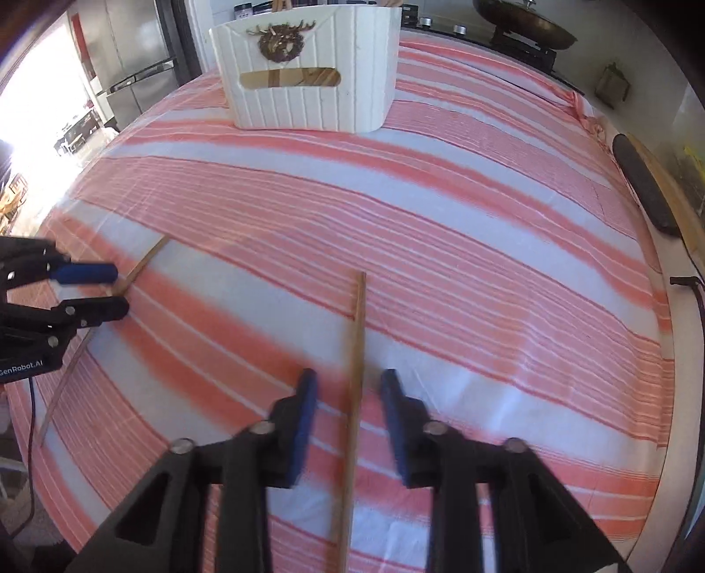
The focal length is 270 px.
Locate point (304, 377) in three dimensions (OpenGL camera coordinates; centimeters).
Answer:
(-1.9, -3.1, -11.1)

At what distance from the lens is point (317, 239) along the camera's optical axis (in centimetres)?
15.6

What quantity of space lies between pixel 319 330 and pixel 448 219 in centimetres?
11.0

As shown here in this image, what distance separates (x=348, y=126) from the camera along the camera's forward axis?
20.1cm

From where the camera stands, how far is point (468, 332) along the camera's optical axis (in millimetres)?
133

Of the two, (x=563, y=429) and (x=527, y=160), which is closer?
(x=563, y=429)

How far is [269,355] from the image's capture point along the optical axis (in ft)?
0.422

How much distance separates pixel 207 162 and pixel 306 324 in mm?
186

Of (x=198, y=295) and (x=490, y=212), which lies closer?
(x=198, y=295)

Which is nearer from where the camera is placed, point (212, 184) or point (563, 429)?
point (563, 429)

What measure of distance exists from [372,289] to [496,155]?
0.189 metres

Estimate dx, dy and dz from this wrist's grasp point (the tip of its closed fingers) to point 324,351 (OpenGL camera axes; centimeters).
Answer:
(-1.3, 1.4, -0.1)

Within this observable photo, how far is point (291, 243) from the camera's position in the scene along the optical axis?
0.156 metres

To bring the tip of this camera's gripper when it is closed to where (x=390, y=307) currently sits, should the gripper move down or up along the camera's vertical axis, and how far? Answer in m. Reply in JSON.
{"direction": "up", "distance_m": 0.035}

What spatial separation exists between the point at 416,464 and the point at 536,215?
0.659 ft

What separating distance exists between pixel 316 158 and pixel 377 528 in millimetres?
243

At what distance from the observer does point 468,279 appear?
145 mm

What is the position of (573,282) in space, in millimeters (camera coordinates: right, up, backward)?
(160, 16, -143)

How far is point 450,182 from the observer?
0.178 m

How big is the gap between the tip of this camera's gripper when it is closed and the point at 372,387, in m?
0.013

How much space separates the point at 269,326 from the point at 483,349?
112mm

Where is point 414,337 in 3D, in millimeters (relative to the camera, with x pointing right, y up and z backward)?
(33, -16, -132)

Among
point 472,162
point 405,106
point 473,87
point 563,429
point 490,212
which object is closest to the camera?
point 563,429

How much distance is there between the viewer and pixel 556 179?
0.615 feet

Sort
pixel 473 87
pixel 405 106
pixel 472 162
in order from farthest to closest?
pixel 473 87, pixel 405 106, pixel 472 162

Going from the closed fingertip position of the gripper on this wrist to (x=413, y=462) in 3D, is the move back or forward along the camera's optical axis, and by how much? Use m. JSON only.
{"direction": "back", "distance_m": 0.063}

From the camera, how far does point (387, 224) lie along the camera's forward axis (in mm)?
161
